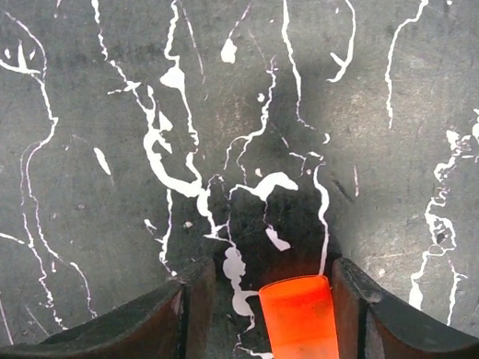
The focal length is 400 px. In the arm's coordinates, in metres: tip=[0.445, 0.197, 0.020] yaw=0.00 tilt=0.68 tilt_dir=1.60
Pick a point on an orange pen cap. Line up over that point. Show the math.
Orange pen cap: pixel (298, 322)
Going straight down, the gripper lands at: (272, 264)
Offset right in the picture: about 0.010 m
Offset up in the picture: about -0.017 m
Picture right, in the arm's axes = (cos(yaw), sin(yaw)) = (cos(0.00), sin(0.00)) = (1.000, 0.000)
Picture up, in the arm's axes = (-sin(yaw), cos(yaw)) = (0.000, 1.000)
Move = offset right * picture right + offset up * picture up = 0.010 * (1.000, 0.000) + (-0.017) * (0.000, 1.000) = (0.010, -0.017) m
Goal = tip + move = (0.445, 0.197) + (0.010, -0.017) = (0.455, 0.180) m
Length of the move = sqrt(0.010^2 + (-0.017)^2) = 0.01972 m
Lined up already (within 0.02 m)? 0.01972 < 0.02, so yes
